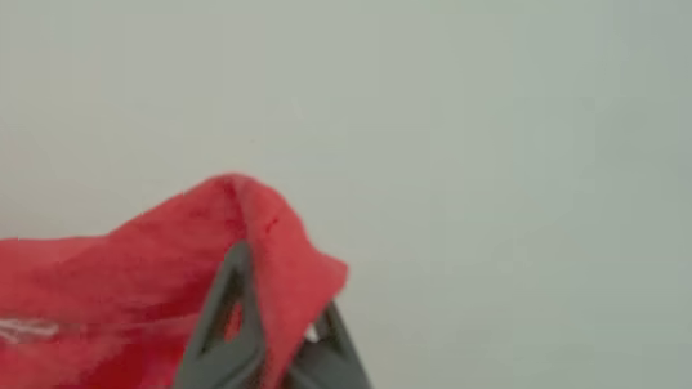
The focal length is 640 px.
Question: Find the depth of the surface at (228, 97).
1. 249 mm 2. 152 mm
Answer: 1

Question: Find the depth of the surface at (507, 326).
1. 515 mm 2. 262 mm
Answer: 2

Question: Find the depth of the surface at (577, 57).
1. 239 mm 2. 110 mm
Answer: 1

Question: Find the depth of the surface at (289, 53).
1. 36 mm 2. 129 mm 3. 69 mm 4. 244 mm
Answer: 4

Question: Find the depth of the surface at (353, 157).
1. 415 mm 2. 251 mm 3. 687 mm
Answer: 2

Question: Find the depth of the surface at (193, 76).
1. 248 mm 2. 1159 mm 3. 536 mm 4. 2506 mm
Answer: 1

